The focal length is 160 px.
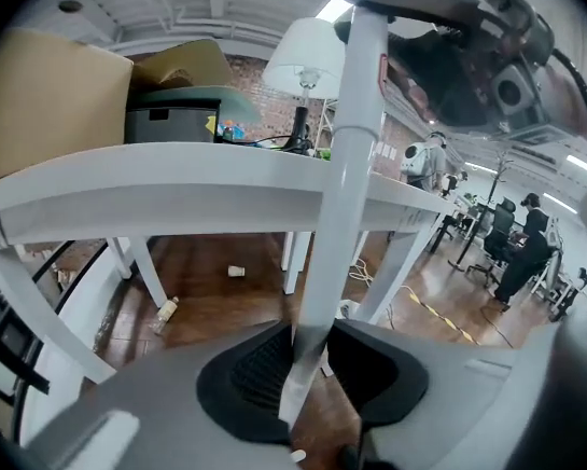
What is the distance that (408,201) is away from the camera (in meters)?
0.16

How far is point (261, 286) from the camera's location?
998mm

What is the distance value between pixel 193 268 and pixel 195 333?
50.2 cm

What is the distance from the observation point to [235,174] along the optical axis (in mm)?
91

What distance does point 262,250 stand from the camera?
1.36 meters

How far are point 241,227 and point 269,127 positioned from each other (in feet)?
10.10

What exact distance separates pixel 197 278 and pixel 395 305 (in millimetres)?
1372

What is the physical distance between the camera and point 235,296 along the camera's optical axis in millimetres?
887

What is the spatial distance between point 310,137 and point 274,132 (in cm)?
71.0

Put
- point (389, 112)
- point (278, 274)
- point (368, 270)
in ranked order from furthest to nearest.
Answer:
1. point (389, 112)
2. point (368, 270)
3. point (278, 274)

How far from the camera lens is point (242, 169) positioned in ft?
0.30

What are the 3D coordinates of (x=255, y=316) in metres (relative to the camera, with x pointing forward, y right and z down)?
(0.796, -0.205, 0.430)

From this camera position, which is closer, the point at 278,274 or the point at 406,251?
the point at 406,251

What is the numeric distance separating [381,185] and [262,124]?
3.07 m

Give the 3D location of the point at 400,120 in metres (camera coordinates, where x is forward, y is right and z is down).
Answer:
(3.162, 2.648, -2.972)

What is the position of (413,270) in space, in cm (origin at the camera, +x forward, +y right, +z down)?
(144.2, 126.4, 36.5)

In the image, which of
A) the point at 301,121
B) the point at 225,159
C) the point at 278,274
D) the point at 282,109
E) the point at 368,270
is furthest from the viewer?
the point at 282,109

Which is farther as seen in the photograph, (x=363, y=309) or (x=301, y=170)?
(x=363, y=309)

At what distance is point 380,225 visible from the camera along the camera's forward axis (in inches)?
8.21

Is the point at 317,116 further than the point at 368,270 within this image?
Yes

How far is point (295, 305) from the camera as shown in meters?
0.90

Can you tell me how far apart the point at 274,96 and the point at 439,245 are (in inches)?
156.72

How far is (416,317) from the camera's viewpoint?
0.88 metres
